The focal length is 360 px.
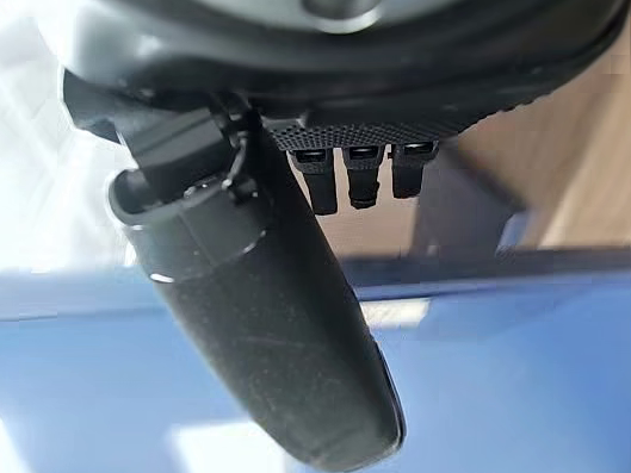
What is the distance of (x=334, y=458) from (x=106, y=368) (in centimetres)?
9.9

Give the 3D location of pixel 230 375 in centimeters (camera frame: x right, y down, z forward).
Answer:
(-1.5, 2.5, 6.5)

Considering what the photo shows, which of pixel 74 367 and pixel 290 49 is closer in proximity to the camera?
pixel 290 49

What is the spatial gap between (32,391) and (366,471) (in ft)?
0.435

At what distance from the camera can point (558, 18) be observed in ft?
0.148

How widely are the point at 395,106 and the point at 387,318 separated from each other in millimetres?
80

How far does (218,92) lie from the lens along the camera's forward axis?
0.058 m

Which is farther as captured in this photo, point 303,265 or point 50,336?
point 50,336

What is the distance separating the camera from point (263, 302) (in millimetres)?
60

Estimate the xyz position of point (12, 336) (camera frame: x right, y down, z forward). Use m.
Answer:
(-0.103, 0.034, 0.124)

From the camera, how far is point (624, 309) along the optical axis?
0.413ft

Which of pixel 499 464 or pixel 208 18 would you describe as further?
pixel 499 464

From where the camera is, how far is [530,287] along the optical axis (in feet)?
0.384

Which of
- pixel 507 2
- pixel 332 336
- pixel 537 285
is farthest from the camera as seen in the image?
pixel 537 285

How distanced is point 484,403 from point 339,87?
0.134 metres

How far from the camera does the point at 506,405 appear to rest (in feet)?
0.454

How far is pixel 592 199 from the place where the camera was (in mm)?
401

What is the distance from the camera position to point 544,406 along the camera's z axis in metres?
0.140

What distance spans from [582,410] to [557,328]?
4.7 centimetres

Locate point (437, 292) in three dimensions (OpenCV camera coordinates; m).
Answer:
(0.041, 0.019, 0.120)

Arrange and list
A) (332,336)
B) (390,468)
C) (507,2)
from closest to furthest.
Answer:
(507,2), (332,336), (390,468)

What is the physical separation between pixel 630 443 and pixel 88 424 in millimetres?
228

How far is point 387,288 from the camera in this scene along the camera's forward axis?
0.121 metres
